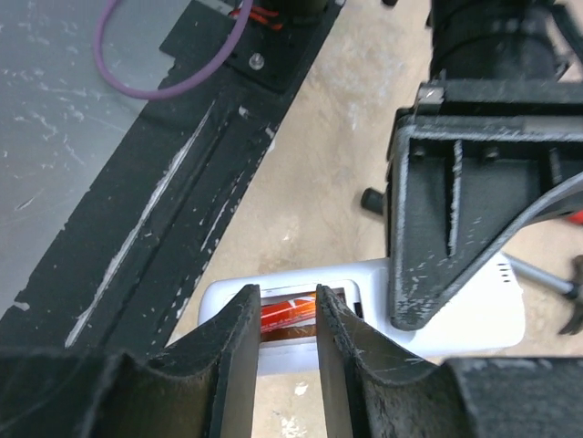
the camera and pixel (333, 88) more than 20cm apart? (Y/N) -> Y
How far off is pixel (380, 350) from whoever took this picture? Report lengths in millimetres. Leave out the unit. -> 82
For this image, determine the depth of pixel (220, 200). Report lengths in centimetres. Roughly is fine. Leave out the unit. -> 33
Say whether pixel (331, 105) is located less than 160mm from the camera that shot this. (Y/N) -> N
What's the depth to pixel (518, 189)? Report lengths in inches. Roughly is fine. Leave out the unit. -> 6
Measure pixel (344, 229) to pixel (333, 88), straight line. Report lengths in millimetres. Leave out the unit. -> 137
